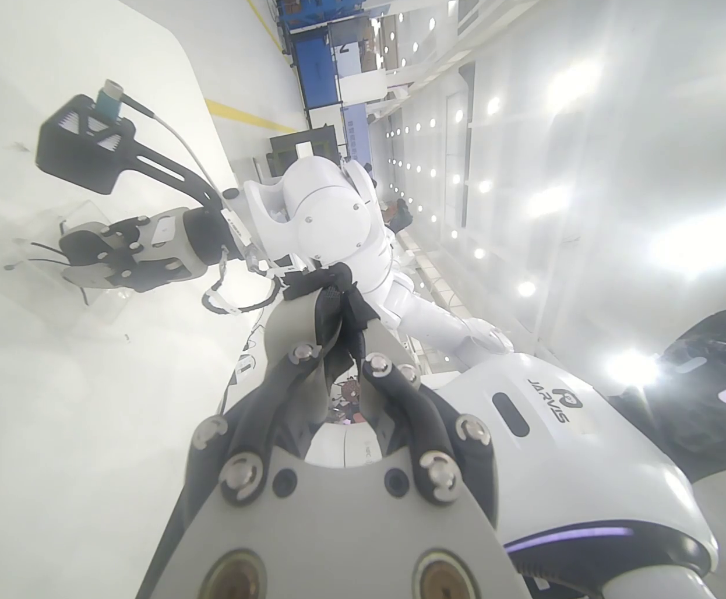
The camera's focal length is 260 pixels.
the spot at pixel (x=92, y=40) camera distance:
317mm
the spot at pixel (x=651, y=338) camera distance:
3820mm
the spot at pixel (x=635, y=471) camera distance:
333mm
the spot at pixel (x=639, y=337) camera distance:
3925mm
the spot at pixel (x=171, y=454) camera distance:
340mm
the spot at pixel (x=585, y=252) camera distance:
4208mm
